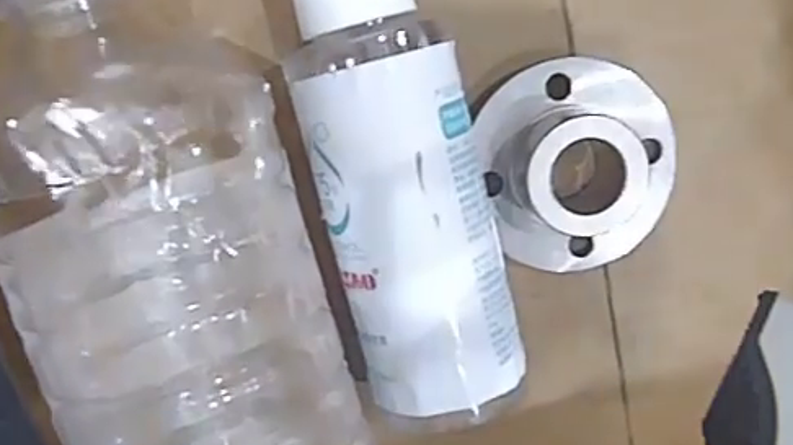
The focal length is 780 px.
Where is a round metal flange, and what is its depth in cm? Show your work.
Location: (576, 144)
Opposite edges: (558, 60), (604, 263)
Size in the image = √((604 − 558)² + (263 − 60)²) = 208 px
Actual size ≈ 5.5 cm
Distance = focal length × actual size / size in the image = 780 × 5.5 / 208 = 20.6 cm
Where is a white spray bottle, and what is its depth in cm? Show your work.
Location: (372, 72)
Opposite edges: (305, 136), (464, 94)
Size in the image = √((464 − 305)² + (136 − 94)²) = 164 px
Actual size ≈ 3.6 cm
Distance = focal length × actual size / size in the image = 780 × 3.6 / 164 = 17.1 cm
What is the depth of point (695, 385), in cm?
22.7
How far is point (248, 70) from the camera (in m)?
0.162
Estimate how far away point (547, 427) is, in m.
0.227
